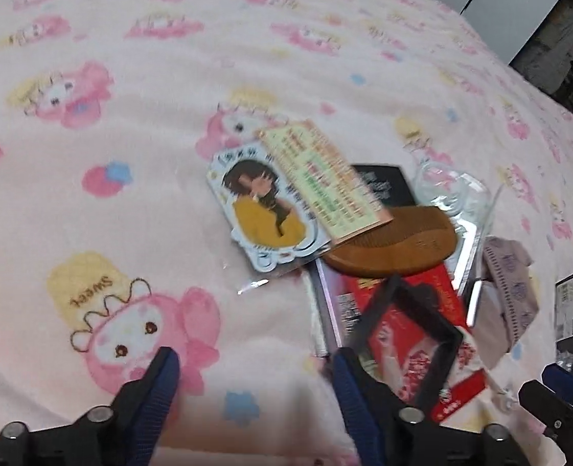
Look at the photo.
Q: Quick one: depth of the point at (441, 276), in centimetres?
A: Approximately 22.2 cm.
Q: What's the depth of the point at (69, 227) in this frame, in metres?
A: Approximately 0.162 m.
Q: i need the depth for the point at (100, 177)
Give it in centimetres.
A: Approximately 18.3 cm.
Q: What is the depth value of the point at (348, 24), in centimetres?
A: Approximately 44.2 cm.
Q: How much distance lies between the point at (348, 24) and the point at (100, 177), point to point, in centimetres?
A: Approximately 46.9 cm.
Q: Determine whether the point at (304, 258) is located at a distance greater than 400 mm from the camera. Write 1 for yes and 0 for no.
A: 0
